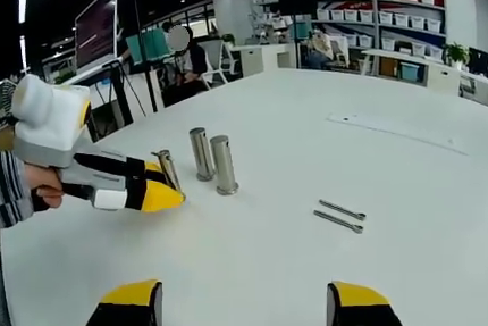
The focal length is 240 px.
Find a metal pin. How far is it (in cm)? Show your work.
Location: (198, 134)
Edges: (197, 127), (206, 181)
Span in the image = sqrt((206 - 197)^2 + (181 - 127)^2) = 55 px
True span ≈ 6.9 cm
Distance = focal length * true span / span in the image = 240 * 6.9 / 55 = 30.1 cm
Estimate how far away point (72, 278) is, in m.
0.185
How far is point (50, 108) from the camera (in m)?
0.147
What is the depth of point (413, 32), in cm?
287.4
